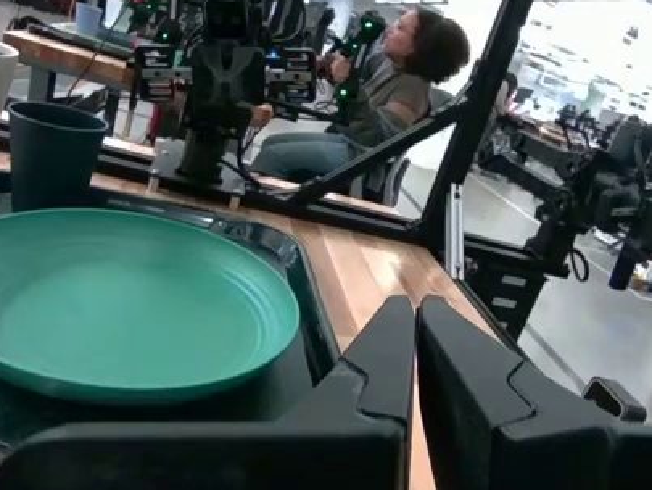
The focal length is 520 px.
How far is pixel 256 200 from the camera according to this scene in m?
0.744

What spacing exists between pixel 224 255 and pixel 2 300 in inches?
6.85

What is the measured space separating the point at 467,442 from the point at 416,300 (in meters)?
0.555

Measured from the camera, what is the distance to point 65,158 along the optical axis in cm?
48.0

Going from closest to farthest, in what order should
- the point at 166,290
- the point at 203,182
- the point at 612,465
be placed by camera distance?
the point at 612,465 → the point at 166,290 → the point at 203,182

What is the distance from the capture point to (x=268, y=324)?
1.390ft

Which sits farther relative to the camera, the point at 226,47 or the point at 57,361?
the point at 226,47

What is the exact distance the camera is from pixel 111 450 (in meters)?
0.036

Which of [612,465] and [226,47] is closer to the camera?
[612,465]

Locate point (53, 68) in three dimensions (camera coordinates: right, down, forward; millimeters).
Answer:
(-794, -519, 1594)

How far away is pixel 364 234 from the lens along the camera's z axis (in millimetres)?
787

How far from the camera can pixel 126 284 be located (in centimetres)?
44.2

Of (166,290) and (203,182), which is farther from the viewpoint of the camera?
(203,182)

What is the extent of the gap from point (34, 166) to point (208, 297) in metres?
0.189

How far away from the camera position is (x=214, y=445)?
0.119 ft

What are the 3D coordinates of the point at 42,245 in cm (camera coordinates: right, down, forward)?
(-21.8, 0.0, 42.6)

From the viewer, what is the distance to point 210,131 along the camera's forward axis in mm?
714

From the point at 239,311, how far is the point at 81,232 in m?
0.147

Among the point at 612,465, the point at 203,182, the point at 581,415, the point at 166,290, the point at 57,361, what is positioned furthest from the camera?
the point at 203,182

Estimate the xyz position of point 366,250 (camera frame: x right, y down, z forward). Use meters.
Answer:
(0.057, 0.007, 0.722)

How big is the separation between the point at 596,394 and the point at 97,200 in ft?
1.756

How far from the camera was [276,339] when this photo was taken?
0.393 m

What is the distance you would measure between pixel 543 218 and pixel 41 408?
31.49 inches
